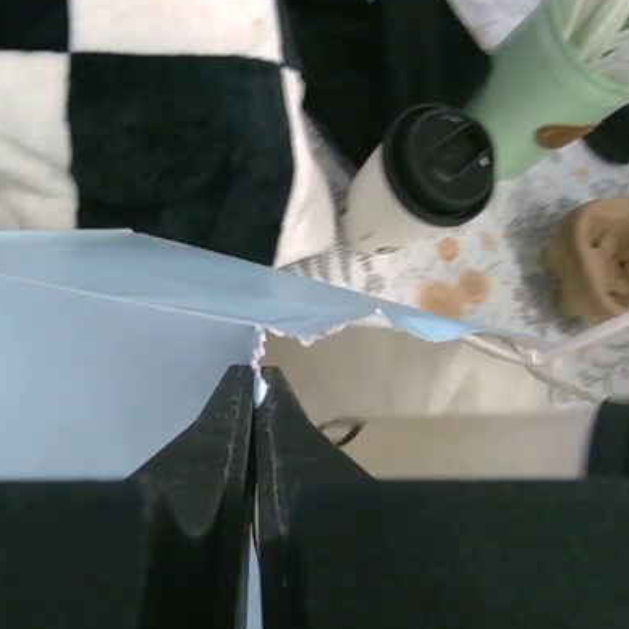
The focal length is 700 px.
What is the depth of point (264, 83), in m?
0.448
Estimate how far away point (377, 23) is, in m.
0.563
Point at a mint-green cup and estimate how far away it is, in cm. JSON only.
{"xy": [544, 99], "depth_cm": 54.4}
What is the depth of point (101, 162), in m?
0.417
